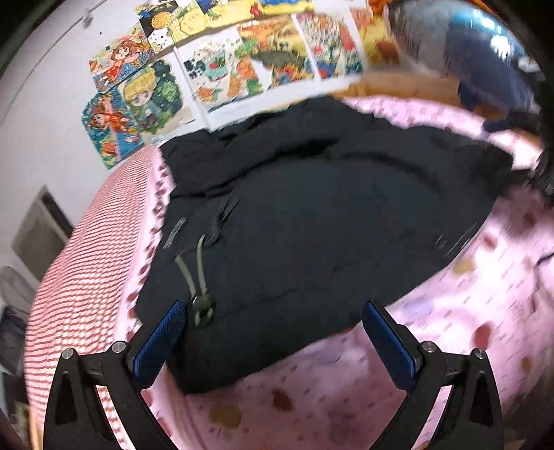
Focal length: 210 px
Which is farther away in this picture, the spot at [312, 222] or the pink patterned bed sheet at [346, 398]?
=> spot at [312, 222]
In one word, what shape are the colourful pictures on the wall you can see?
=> Rectangular
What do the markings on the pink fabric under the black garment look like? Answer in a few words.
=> Scattered small spots and blotches
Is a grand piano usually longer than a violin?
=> Yes, a grand piano is usually much longer than a violin.
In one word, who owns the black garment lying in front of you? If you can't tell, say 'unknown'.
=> Unknown
